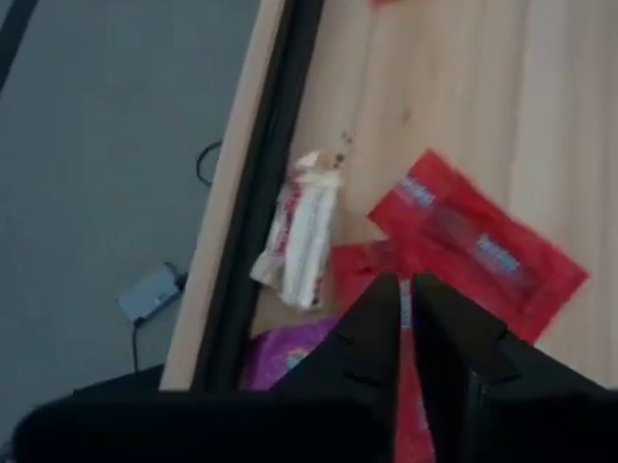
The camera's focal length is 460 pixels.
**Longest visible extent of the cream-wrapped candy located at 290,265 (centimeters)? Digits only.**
8.1

